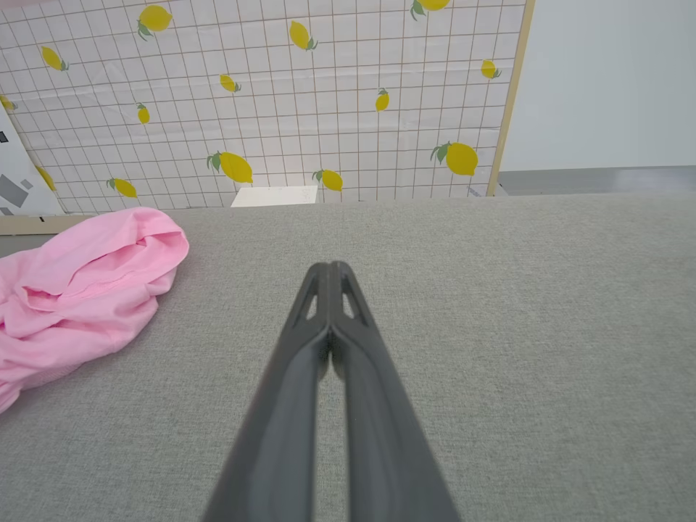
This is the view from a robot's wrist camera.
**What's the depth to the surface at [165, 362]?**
approx. 254 millimeters

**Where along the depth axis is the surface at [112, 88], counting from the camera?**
approx. 768 millimeters

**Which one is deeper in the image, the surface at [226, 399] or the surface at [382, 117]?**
the surface at [382, 117]

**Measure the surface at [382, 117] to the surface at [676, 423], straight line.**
approx. 766 millimeters

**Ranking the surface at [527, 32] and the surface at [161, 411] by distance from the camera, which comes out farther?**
the surface at [527, 32]

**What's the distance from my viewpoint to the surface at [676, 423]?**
approx. 219 millimeters

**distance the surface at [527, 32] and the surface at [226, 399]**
approx. 890 millimeters

